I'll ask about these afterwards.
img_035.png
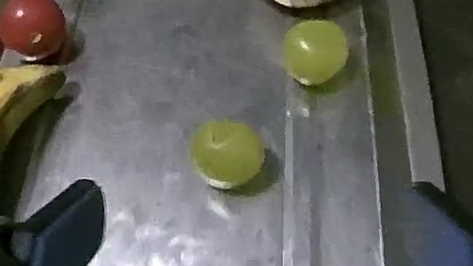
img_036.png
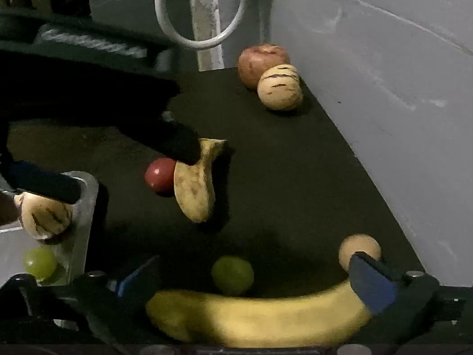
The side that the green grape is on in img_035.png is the right.
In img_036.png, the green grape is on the left.
